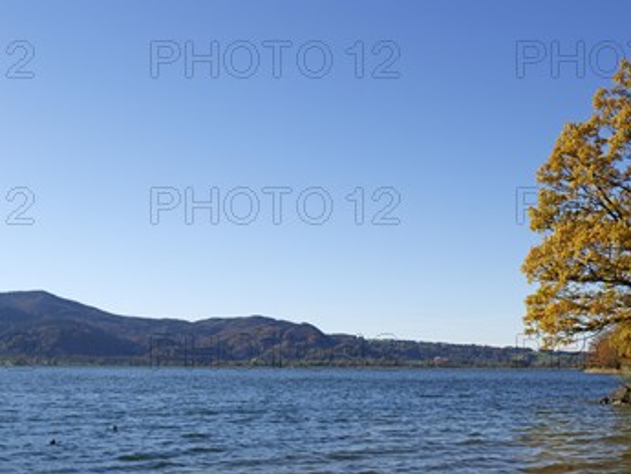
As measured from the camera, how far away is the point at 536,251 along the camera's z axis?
37.0 meters

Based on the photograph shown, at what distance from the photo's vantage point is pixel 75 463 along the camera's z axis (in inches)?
930

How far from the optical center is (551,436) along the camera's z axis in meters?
27.3

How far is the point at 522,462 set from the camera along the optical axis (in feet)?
68.2

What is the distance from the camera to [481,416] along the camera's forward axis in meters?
40.4

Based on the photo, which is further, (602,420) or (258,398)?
(258,398)

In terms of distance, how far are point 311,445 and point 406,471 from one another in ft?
25.5

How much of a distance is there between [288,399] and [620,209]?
128ft

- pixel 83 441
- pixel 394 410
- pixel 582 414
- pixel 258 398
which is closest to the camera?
pixel 83 441

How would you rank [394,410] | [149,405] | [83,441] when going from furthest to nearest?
[149,405] > [394,410] > [83,441]

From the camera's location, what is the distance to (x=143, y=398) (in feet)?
244

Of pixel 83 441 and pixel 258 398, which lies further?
pixel 258 398

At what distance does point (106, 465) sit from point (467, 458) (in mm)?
10965

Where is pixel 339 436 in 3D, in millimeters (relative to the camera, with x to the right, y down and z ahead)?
(979, 8152, 30551)

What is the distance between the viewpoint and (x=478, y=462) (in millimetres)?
21115

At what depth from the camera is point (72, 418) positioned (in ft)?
149

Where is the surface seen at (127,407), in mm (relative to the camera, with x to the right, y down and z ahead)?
(-14527, 13141, 58044)

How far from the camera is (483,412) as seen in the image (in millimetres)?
43751

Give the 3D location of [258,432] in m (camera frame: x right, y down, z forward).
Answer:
(-2.52, 8.72, 33.34)

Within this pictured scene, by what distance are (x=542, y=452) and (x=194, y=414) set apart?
3047 cm

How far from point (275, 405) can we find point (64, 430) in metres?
23.6

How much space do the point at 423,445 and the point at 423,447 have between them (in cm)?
62

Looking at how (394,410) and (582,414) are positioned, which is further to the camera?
(394,410)
